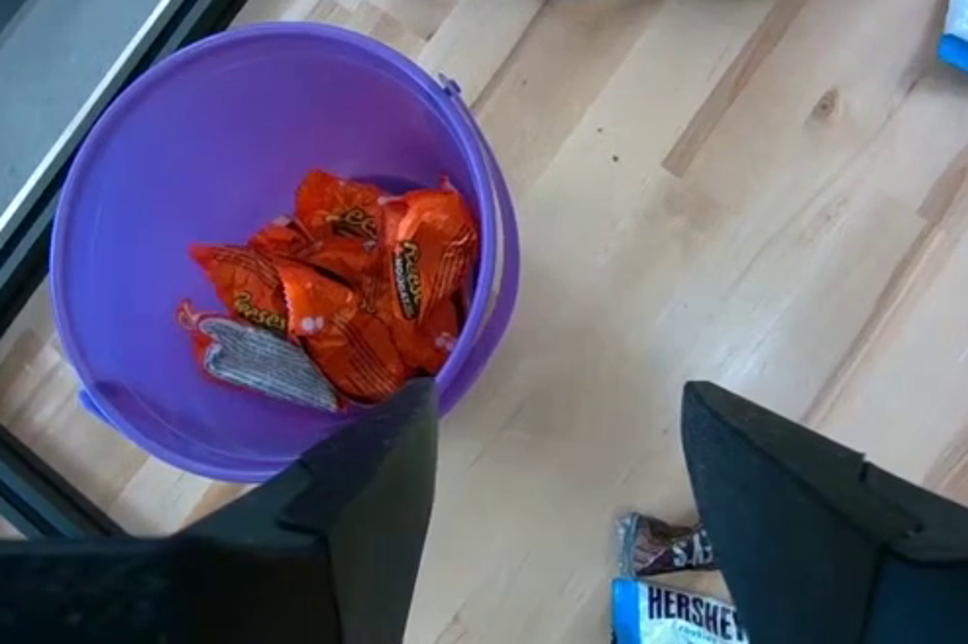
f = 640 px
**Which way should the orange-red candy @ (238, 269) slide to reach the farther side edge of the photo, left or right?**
Right.

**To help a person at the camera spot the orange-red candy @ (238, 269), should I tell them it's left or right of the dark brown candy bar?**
Left.

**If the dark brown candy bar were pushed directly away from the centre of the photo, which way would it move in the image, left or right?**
Right.

